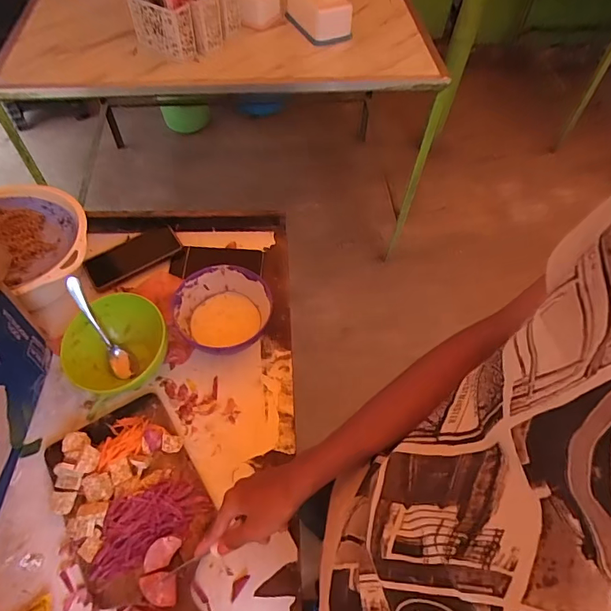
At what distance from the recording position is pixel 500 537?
9.85 inches

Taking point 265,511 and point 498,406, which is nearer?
point 498,406

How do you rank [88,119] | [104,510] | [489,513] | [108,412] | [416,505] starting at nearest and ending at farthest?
[489,513], [416,505], [104,510], [108,412], [88,119]

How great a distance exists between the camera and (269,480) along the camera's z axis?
494 mm

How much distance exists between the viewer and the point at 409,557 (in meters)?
0.309

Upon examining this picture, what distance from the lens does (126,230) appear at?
2.825ft

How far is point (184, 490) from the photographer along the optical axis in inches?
23.78

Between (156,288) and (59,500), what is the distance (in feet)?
1.127

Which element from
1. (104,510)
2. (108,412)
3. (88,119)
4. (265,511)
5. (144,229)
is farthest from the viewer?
(88,119)

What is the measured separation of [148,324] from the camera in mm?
721

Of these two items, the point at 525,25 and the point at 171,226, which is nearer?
the point at 171,226

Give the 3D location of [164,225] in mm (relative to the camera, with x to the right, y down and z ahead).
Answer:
(-266, -151, 863)

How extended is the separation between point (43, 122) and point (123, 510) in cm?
216.1

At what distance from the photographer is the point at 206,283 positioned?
2.447 feet

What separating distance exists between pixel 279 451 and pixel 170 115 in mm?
1889

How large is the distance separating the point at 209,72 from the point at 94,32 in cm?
34.0

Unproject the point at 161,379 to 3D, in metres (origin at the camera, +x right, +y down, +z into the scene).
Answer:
(-0.222, 0.114, 0.707)

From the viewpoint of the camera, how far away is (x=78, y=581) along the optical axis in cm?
55.5

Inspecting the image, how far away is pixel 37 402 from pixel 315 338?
0.990 m

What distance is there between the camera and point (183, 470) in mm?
618

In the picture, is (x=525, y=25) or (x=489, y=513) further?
(x=525, y=25)

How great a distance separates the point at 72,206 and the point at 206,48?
27.58 inches

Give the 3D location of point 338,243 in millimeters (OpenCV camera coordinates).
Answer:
(139, -257, 1915)
